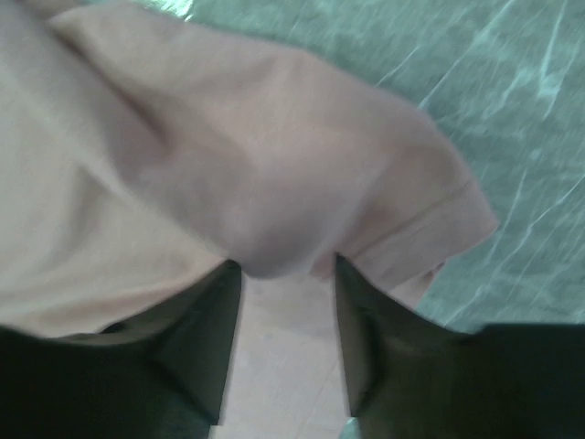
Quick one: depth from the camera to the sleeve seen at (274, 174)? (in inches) Around 6.3 inches
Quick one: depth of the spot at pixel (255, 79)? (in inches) Around 5.8 inches
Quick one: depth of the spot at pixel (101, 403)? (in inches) Around 2.0 inches
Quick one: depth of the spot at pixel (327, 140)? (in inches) Around 6.2 inches
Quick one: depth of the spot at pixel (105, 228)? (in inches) Around 6.9 inches
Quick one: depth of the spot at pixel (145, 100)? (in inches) Around 5.9 inches
